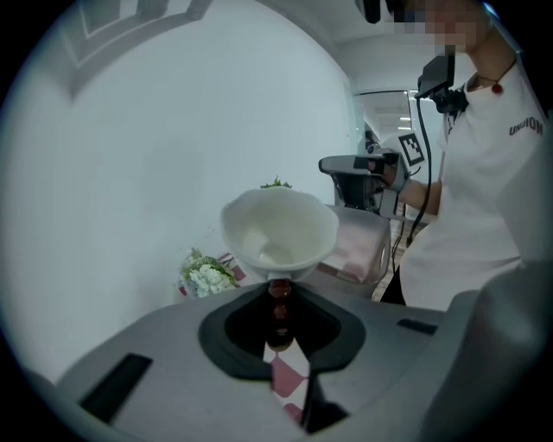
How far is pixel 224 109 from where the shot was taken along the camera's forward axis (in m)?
0.436

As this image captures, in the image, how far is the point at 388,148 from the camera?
16.2cm

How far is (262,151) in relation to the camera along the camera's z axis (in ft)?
2.047

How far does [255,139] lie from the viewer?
1.903ft

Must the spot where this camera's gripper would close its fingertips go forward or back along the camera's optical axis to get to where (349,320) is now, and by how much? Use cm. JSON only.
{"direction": "back", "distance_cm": 6.1}

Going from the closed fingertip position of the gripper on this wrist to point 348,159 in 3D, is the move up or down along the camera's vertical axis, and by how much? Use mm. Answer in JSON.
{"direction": "up", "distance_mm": 144}

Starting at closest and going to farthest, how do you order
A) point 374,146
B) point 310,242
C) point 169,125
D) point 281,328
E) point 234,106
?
point 281,328, point 310,242, point 374,146, point 169,125, point 234,106

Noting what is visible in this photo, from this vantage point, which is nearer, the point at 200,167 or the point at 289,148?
the point at 200,167

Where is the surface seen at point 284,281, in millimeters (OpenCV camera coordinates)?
(5, 49, 94)

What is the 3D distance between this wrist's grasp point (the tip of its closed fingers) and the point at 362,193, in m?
0.218

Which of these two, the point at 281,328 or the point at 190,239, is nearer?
the point at 281,328

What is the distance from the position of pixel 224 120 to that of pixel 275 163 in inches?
13.42

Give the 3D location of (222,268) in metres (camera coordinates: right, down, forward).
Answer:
(-0.186, 0.168, 0.406)

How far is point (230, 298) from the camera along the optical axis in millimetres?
71

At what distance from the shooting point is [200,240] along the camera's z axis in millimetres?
501

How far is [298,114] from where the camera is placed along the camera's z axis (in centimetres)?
73.5

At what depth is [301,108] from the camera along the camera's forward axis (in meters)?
0.739

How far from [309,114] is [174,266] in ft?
4.056

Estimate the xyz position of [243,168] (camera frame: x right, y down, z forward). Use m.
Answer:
(-0.160, -0.231, 0.574)

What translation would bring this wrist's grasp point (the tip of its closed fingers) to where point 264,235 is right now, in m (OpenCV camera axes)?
(-0.021, -0.036, 0.025)

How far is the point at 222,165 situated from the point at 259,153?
0.210 metres

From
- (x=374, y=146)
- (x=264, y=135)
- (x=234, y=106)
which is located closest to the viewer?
(x=374, y=146)

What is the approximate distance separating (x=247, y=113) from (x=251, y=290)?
0.709m

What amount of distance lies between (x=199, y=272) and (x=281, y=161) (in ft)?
2.210

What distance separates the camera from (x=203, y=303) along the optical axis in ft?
0.204

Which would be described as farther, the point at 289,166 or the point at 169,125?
the point at 289,166

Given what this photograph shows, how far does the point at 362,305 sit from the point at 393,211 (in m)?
0.197
